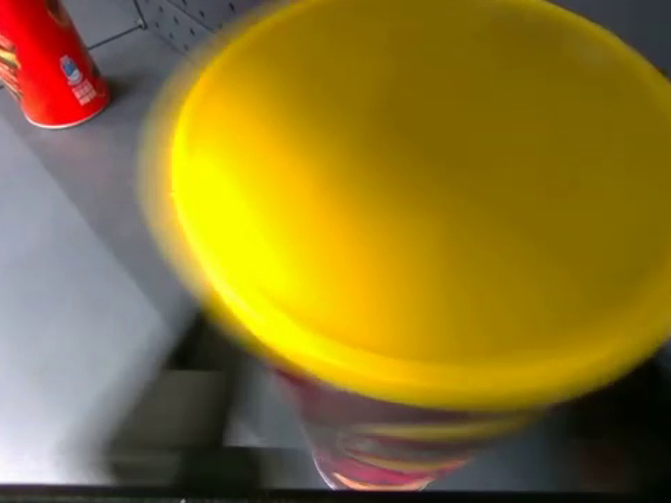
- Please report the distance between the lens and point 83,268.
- about 0.295 metres
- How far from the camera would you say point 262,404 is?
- about 0.241 metres
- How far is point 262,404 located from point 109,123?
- about 0.268 metres
